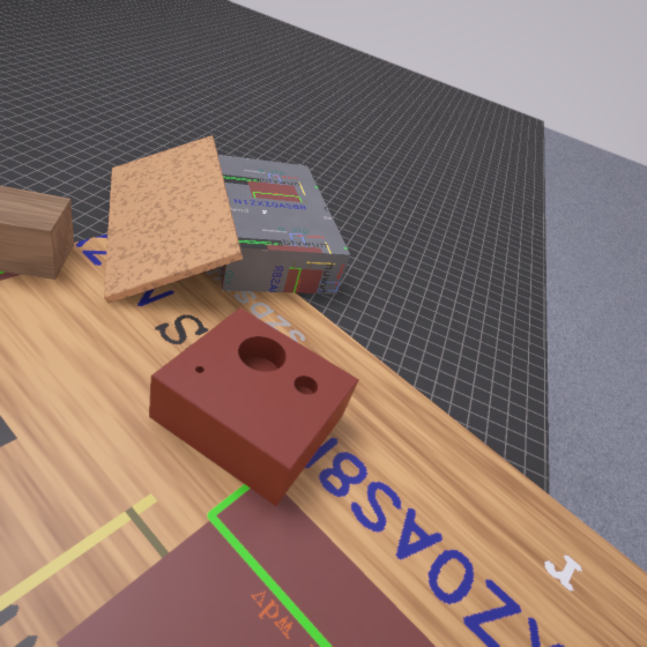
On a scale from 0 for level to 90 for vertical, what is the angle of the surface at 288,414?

0°

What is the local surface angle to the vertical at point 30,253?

0°

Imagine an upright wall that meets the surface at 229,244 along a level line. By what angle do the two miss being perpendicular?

27°

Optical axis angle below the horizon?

40°

